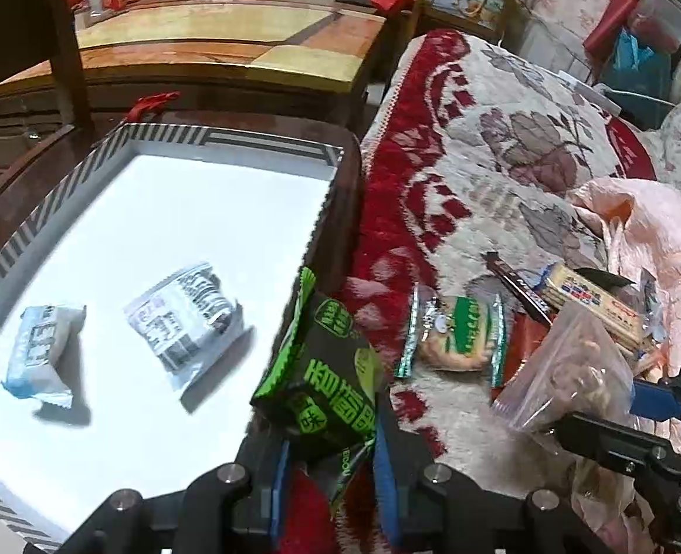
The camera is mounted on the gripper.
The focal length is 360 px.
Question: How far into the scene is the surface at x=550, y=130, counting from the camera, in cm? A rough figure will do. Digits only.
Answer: 45

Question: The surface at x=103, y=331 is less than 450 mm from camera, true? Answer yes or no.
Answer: Yes

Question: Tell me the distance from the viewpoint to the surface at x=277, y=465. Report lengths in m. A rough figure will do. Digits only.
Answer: 0.08

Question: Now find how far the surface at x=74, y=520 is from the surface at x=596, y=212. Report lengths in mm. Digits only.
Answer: 643

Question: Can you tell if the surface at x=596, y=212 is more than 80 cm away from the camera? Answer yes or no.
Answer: No

